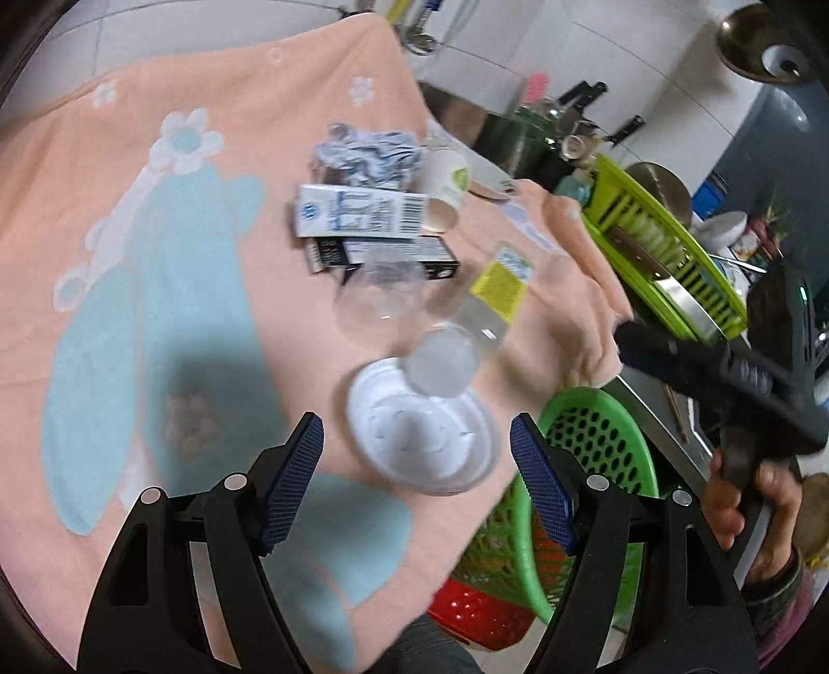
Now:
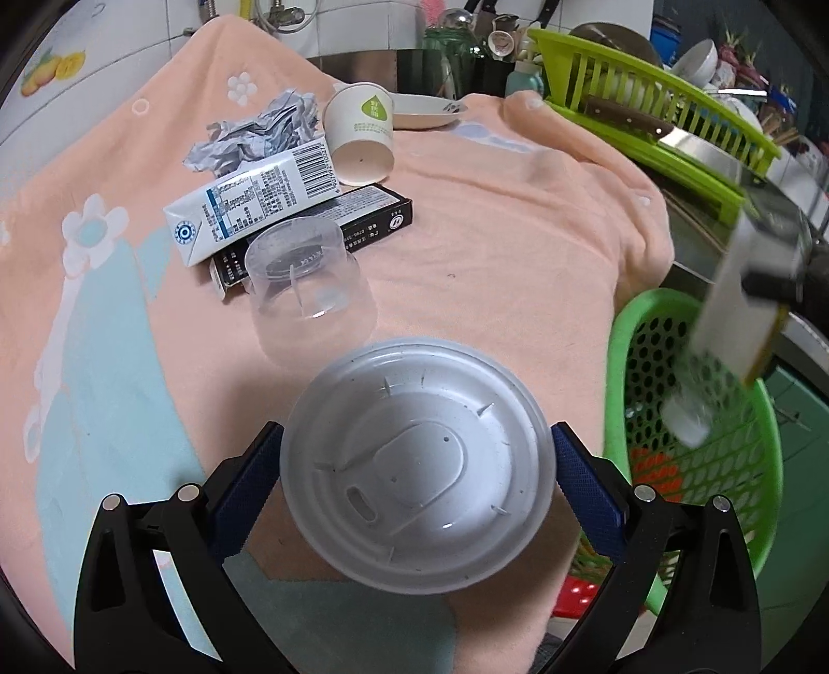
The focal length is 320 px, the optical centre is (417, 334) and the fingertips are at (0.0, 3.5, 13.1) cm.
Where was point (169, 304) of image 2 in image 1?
[260, 250]
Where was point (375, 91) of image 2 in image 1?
[465, 162]
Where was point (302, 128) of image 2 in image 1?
[410, 170]
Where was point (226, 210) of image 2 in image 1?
[345, 212]
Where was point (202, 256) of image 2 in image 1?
[313, 234]
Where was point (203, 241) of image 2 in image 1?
[319, 225]
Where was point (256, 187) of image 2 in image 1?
[372, 208]
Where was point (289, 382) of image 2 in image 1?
[348, 349]
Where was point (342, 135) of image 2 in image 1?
[431, 189]
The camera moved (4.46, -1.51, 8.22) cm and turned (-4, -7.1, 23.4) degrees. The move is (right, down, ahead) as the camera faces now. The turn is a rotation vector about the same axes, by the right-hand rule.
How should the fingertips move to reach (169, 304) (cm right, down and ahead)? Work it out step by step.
In image 1: (260, 250)
Lens distortion: too large to triangulate
Estimated depth ~ 16.7 cm
Right of the camera ~ -16.7 cm
Down from the camera ~ -2.0 cm
From the fingertips = (right, down, depth) - fingertips = (-16.7, -2.0, 16.7) - (0.0, 3.5, 13.1) = (-16.7, -5.5, 3.6) cm
Is that point where the fingertips would close? no
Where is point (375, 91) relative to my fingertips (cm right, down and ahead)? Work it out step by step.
In image 1: (465, 162)
Lens distortion: too large to triangulate
Estimated depth ~ 22.1 cm
Right of the camera ~ -3.7 cm
Down from the camera ~ -21.5 cm
From the fingertips = (right, down, depth) - fingertips = (-3.7, -21.5, 22.1) - (0.0, 3.5, 13.1) = (-3.7, -25.0, 9.0) cm
Is that point where the fingertips would close? no
